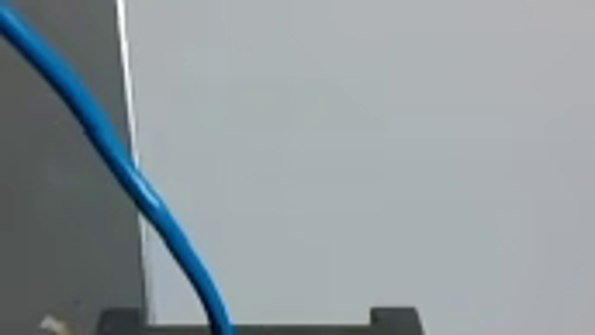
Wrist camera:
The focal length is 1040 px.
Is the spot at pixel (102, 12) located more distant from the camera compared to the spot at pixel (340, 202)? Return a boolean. false
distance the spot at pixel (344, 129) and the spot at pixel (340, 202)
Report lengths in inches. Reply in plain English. Straight-line distance, the spot at pixel (344, 129) to the spot at pixel (340, 202): 2.7 in.
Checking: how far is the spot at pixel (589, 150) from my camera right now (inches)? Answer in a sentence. Measured from the camera, the spot at pixel (589, 150) is 42.7 in away.
